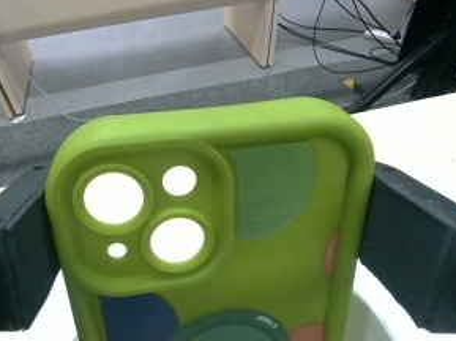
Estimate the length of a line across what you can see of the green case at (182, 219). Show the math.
Actual span ≈ 7.5 cm
Edges: (51, 219), (363, 219)
Span in pixels = 363 − 51 = 312 px
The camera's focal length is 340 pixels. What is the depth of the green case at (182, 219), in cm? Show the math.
Distance = focal length × actual span ÷ span in pixels = 340 × 7.5 ÷ 312 = 8.2 cm
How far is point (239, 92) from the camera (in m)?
1.550
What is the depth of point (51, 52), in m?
2.021
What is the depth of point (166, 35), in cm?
206.3
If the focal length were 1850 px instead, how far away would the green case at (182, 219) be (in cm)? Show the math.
Distance = focal length × actual span ÷ span in pixels = 1850 × 7.5 ÷ 312 = 44.5 cm
